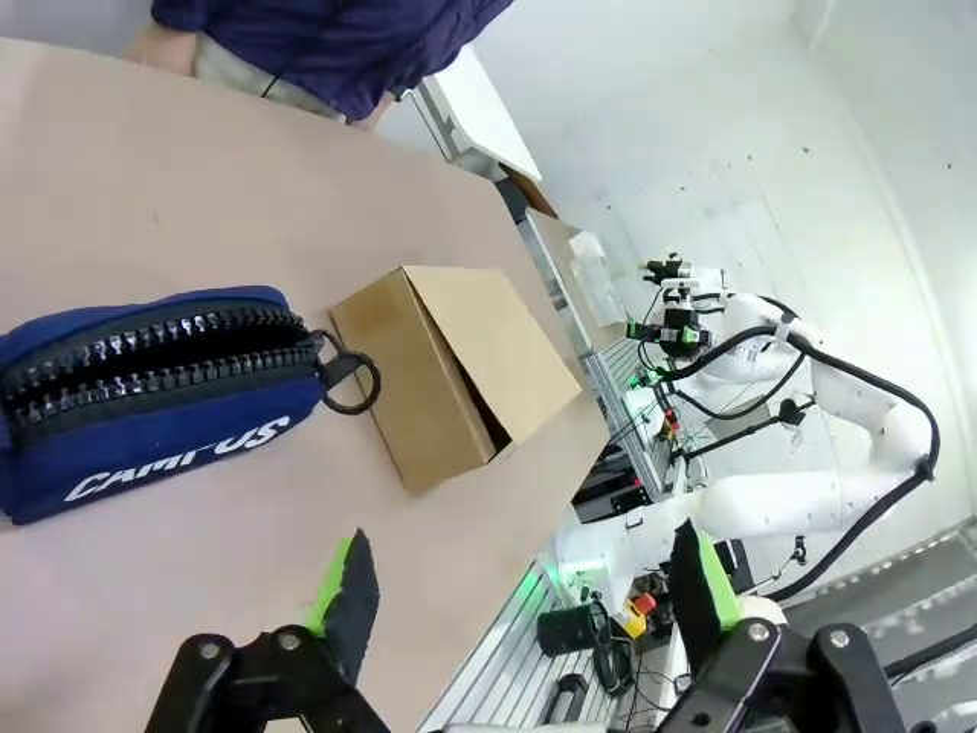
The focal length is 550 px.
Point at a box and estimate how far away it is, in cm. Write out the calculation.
Position in the image: (473, 373)
Edge pixels: (416, 268), (501, 456)
Apparent size = √((501 − 416)² + (456 − 268)²) = 206 px
Physical size ≈ 18.0 cm
Depth = focal length × physical size / apparent size = 550 × 18.0 / 206 = 48.1 cm
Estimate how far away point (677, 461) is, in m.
2.312
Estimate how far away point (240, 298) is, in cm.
26.8
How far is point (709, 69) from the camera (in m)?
2.887
